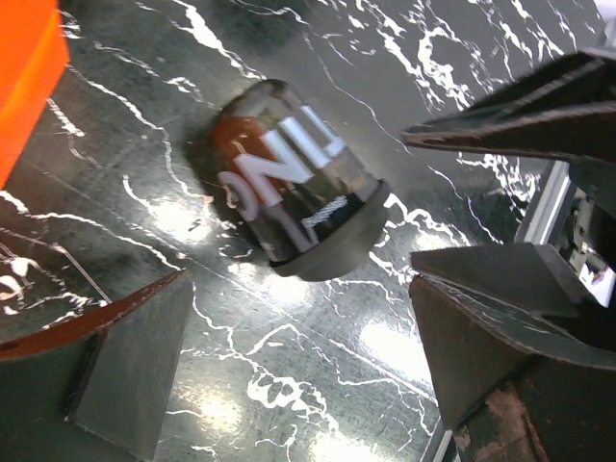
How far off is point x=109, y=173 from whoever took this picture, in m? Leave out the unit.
0.218
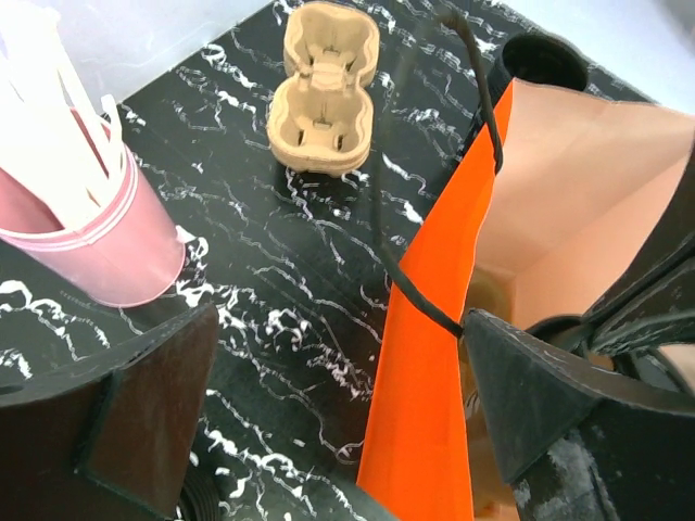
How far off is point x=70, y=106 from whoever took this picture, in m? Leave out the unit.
0.290
